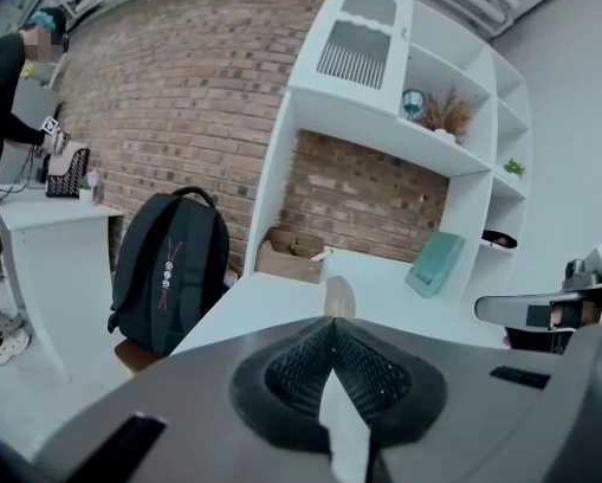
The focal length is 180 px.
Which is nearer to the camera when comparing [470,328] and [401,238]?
[470,328]

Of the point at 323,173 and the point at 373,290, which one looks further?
the point at 323,173

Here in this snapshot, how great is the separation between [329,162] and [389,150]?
0.248 m

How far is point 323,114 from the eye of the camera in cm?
46.5

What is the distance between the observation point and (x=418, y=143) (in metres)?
0.443

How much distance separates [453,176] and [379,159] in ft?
1.130

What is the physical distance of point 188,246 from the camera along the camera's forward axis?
450mm

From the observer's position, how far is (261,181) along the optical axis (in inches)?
16.86

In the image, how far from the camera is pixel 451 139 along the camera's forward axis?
42.6 cm

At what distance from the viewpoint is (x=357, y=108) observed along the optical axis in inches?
15.02

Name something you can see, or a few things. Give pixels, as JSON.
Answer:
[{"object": "pouch", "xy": [338, 297]}]

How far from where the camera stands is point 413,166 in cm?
67.3

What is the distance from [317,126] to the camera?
1.828 feet

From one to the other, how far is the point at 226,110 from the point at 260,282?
0.742 meters

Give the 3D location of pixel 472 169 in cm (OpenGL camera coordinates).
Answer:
(61.0, 25.5, -43.6)

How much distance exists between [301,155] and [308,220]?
0.273 metres

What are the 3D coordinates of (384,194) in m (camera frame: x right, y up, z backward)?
(0.365, 0.205, -0.707)
